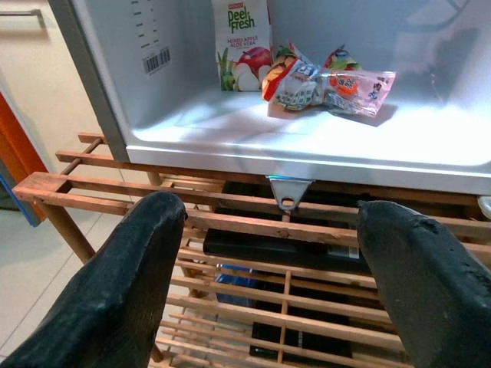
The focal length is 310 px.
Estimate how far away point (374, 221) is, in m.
0.09
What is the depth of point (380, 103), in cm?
32.2
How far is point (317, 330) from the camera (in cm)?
38.0
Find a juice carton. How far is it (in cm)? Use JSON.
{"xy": [242, 42], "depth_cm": 38.9}
